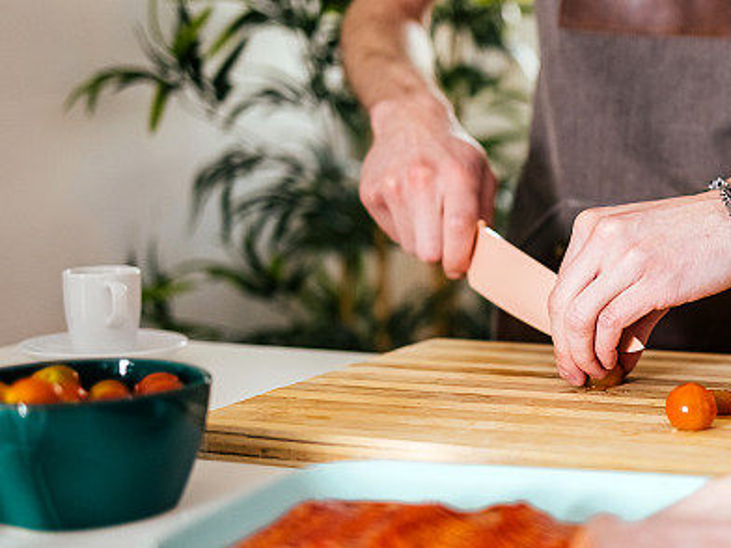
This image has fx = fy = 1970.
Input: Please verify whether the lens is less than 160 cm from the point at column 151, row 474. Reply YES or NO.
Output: YES
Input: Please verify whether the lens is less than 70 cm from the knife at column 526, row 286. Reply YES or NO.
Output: NO
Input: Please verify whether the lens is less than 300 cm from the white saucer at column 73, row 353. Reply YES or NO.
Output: YES
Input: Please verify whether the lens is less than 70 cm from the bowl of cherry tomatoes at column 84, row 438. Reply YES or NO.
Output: NO
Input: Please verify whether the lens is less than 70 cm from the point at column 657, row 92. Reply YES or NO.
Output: NO
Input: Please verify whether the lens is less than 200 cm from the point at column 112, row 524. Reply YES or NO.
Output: YES
